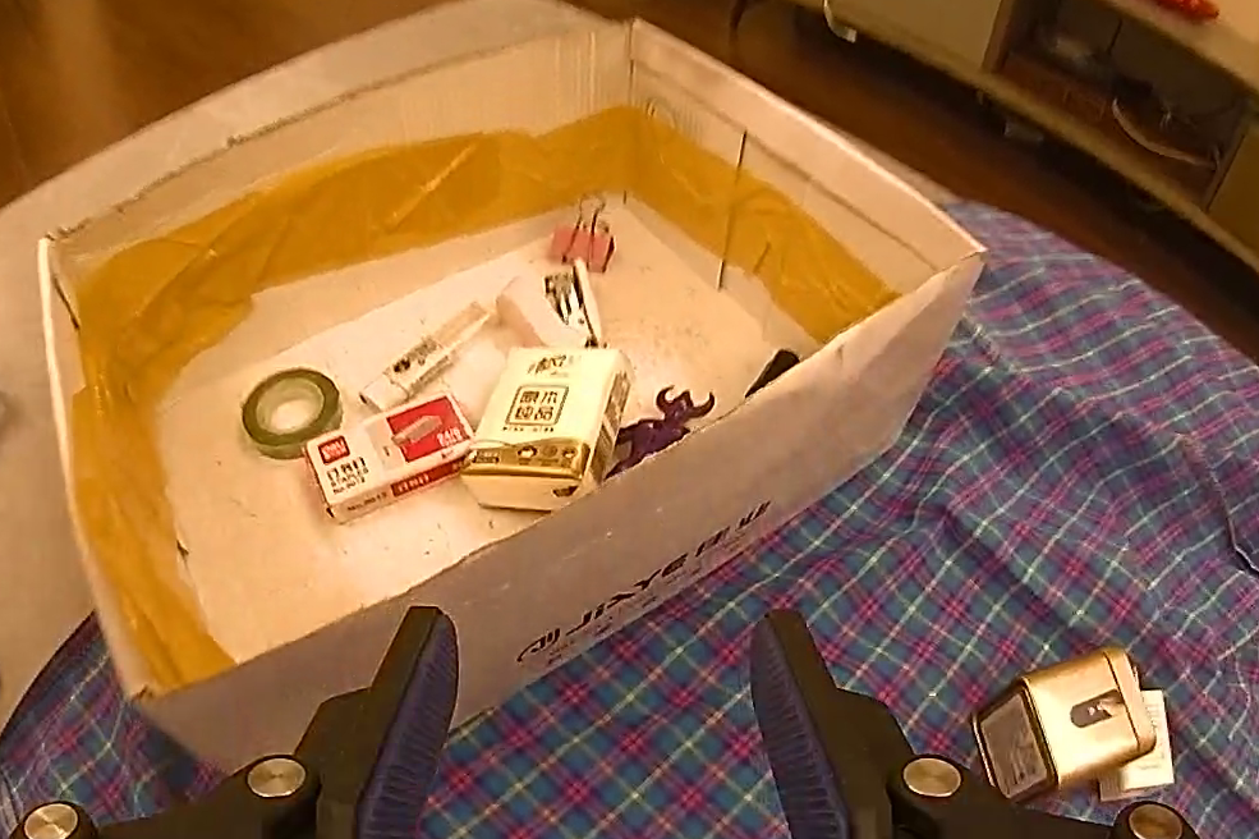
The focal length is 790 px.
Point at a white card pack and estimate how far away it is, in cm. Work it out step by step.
Pixel: (546, 427)
Edge pixels: (483, 411), (615, 443)
Size in pixels = √((615 - 483)² + (443 - 411)²) = 136 px
True size ≈ 5.7 cm
Distance from the camera = focal length · true size / size in pixels = 790 · 5.7 / 136 = 33.1 cm
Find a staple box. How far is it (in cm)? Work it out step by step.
Pixel: (384, 458)
Edge pixels: (318, 484), (468, 423)
Size in pixels = √((468 - 318)² + (484 - 423)²) = 162 px
True size ≈ 7.0 cm
Distance from the camera = focal length · true size / size in pixels = 790 · 7.0 / 162 = 34.1 cm
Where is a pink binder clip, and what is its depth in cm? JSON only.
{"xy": [584, 239], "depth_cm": 42.1}
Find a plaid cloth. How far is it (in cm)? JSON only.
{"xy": [1048, 517], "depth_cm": 32.1}
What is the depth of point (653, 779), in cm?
26.1
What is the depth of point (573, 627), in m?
0.253
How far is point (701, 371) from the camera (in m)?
0.380
